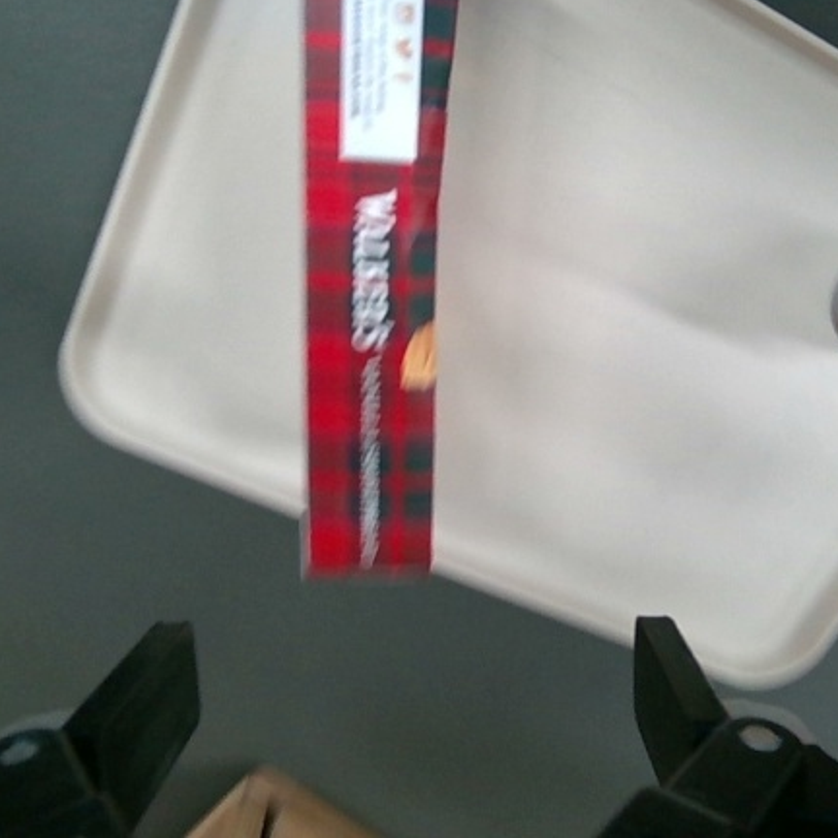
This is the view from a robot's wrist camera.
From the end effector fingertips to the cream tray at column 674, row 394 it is 20.6 cm.
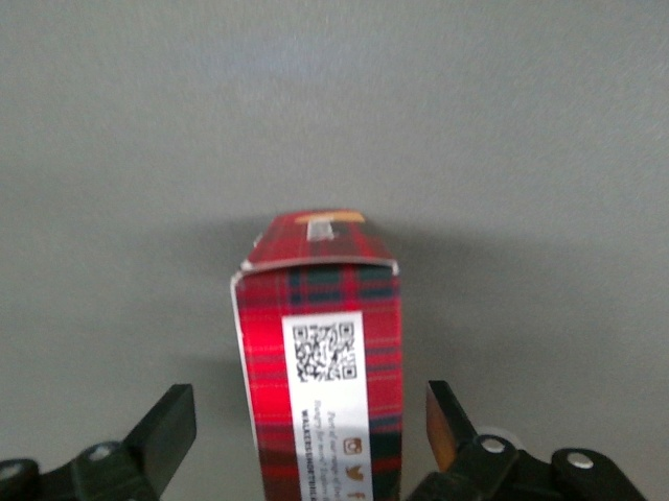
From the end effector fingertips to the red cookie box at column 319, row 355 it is 5.7 cm.
